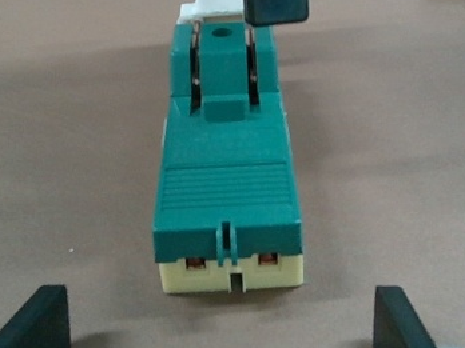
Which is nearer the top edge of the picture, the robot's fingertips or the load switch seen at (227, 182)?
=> the load switch seen at (227, 182)
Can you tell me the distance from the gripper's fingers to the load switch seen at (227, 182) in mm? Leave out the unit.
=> 44
